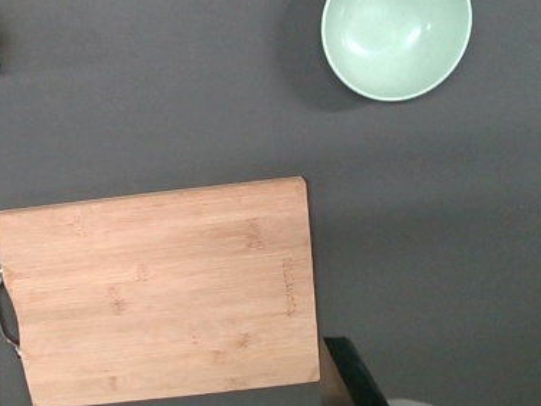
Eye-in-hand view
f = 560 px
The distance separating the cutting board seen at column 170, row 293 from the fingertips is 44.1 cm.
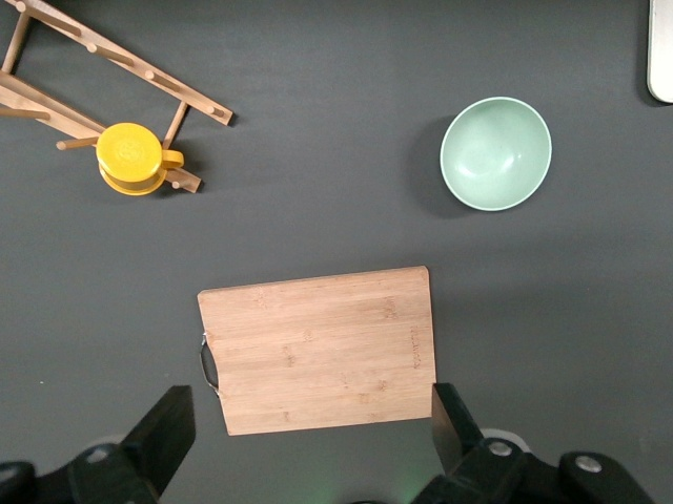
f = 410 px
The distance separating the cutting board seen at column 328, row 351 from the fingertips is 44.2 cm.
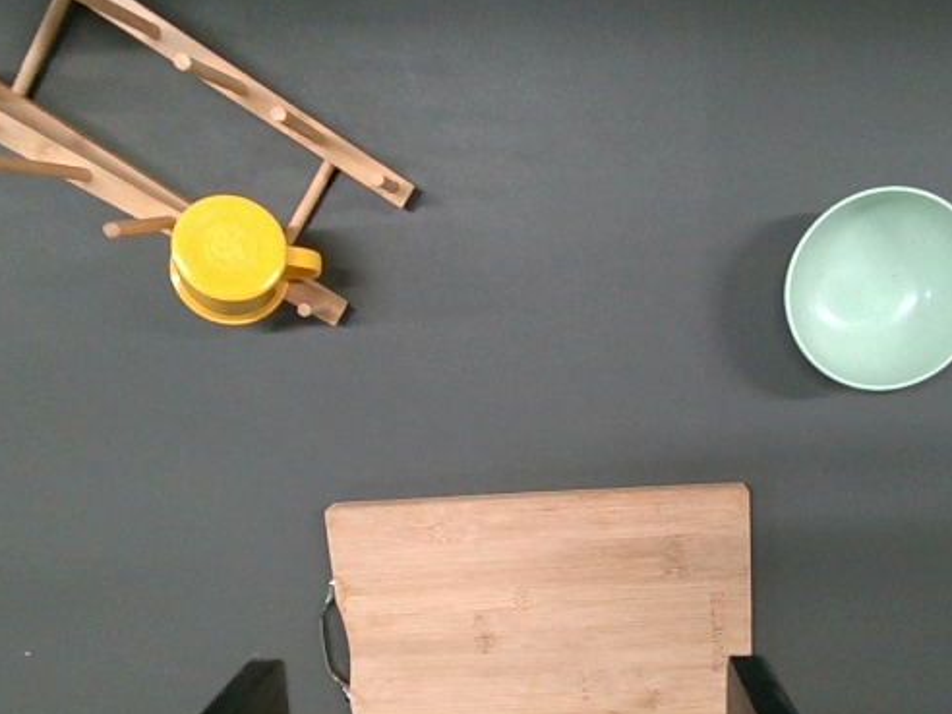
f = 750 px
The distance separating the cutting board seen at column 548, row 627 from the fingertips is 44.7 cm.
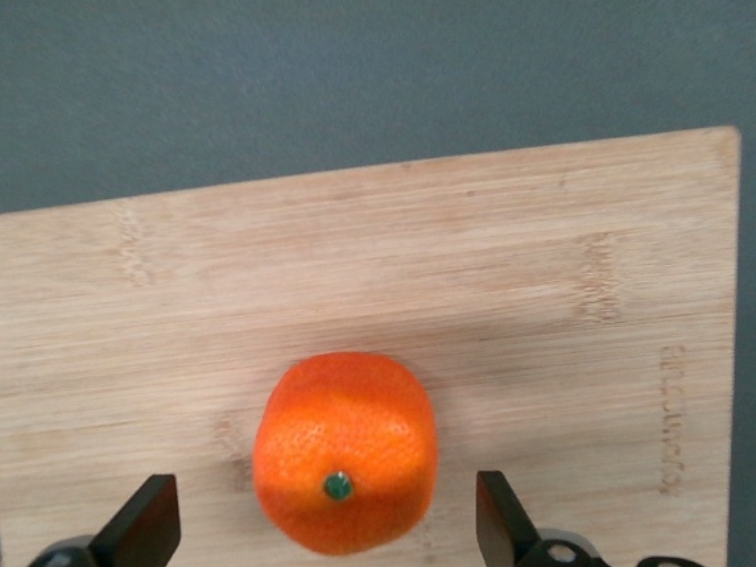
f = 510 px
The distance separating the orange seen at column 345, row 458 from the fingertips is 1.7 cm.
